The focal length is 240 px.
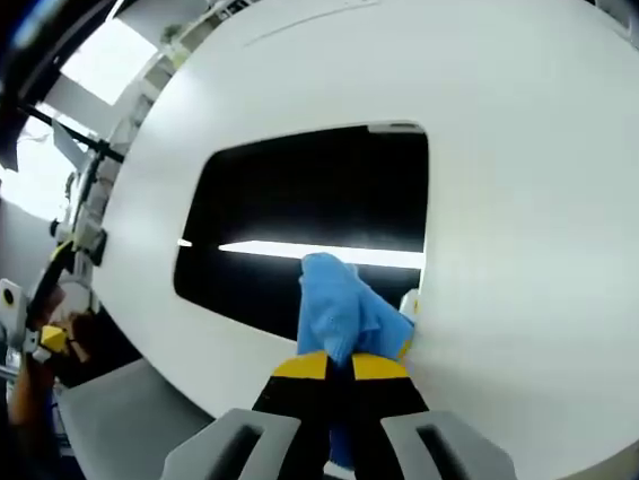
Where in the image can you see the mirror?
[304, 201]

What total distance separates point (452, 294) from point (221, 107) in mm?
348

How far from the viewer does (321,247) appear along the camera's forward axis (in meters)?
0.151

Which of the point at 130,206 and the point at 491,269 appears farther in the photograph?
the point at 130,206

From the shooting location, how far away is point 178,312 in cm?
20.5

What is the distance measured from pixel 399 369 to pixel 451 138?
0.147 m

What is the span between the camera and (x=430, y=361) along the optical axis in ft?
0.358

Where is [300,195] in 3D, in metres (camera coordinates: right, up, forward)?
(-0.013, 0.032, 0.169)

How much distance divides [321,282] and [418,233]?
6.2cm

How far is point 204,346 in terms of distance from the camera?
18.0 cm

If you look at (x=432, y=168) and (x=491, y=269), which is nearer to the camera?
(x=491, y=269)

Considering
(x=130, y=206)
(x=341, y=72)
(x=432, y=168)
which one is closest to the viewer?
(x=432, y=168)

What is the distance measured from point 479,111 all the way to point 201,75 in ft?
1.863

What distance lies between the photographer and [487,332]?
100mm

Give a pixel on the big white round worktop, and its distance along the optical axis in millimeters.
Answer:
(518,139), 114 millimeters

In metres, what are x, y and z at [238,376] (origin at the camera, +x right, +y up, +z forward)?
(-0.064, -0.107, 0.157)

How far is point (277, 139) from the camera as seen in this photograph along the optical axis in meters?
0.200

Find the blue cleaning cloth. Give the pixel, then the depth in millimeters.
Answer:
(343, 314), 104 millimeters

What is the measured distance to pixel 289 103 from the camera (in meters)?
0.216

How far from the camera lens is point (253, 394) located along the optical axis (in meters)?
0.148
